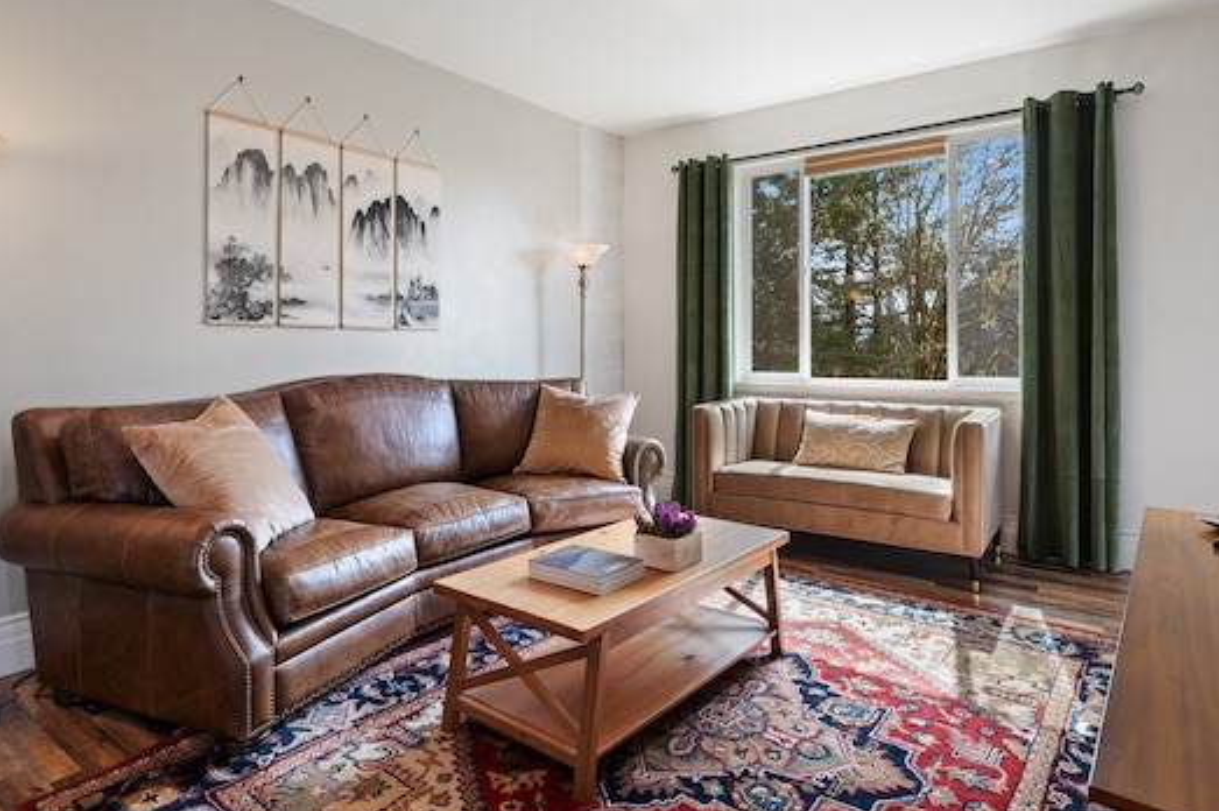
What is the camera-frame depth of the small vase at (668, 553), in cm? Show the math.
Edge pixels: (633, 553), (702, 549)
Real span across the view ≈ 20.5 cm
Span in pixels = √((702 − 633)² + (553 − 549)²) = 69 px
Focal length ≈ 730 px
Distance = focal length × real span / span in pixels = 730 × 20.5 / 69 = 216.9 cm
